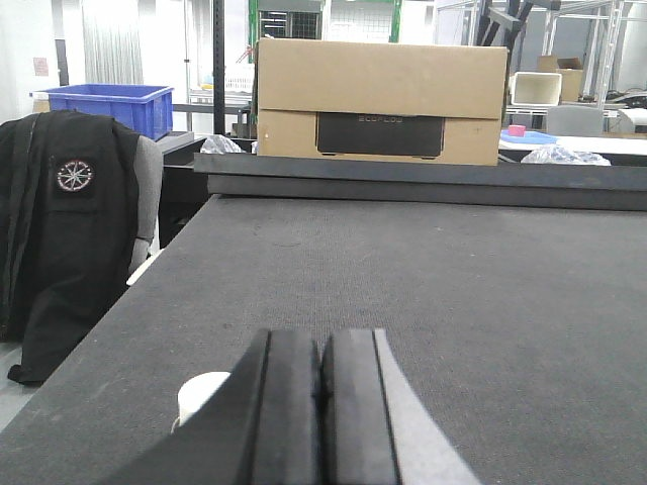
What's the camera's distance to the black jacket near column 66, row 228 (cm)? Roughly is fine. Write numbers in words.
one hundred four centimetres
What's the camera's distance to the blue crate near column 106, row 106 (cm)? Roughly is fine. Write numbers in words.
one hundred forty-nine centimetres
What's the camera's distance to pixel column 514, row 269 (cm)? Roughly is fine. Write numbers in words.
sixty-four centimetres
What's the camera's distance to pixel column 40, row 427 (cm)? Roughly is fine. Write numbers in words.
thirty-four centimetres
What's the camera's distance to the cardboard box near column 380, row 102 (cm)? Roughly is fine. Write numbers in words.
ninety-four centimetres
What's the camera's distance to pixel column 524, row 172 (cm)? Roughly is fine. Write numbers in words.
ninety-four centimetres
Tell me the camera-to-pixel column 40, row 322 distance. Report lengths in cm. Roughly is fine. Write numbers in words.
one hundred centimetres
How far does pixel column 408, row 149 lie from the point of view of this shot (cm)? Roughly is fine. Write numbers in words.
ninety-six centimetres
